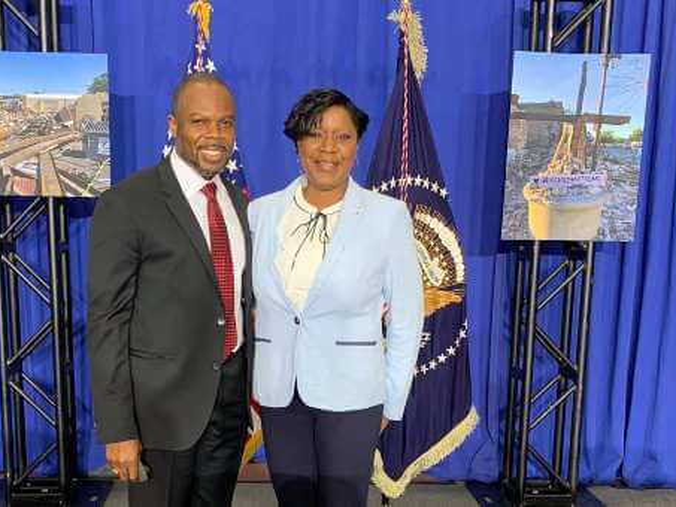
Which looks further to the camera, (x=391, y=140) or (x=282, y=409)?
(x=391, y=140)

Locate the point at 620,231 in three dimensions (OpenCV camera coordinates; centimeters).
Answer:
(117, -9, 260)

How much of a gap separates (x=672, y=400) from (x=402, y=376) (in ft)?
6.82

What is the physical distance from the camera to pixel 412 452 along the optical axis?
2.70 metres

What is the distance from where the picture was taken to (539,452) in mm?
3100

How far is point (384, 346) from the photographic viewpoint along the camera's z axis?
1731 millimetres

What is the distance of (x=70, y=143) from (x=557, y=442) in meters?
2.56

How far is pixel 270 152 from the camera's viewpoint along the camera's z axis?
9.10 ft

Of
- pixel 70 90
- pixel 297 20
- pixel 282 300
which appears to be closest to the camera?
pixel 282 300

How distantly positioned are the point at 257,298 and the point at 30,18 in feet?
6.22

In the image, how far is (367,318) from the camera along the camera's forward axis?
1.61 m

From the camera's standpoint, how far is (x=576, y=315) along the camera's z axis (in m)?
2.97

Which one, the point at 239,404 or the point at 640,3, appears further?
the point at 640,3

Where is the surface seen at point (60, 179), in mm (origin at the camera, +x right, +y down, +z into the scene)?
(-1117, -298, 2329)

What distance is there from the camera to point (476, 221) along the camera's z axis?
2.91 metres

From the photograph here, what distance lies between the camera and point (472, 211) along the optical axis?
114 inches

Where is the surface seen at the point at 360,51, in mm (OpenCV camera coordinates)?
(99, -917, 2727)

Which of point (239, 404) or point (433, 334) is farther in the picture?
point (433, 334)

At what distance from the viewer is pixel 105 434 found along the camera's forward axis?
1.42 m

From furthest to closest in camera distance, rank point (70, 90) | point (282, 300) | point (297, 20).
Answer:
point (297, 20) → point (70, 90) → point (282, 300)

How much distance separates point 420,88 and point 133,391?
1.79 meters

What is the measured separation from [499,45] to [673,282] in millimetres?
1401

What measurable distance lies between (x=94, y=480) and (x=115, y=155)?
5.23 ft
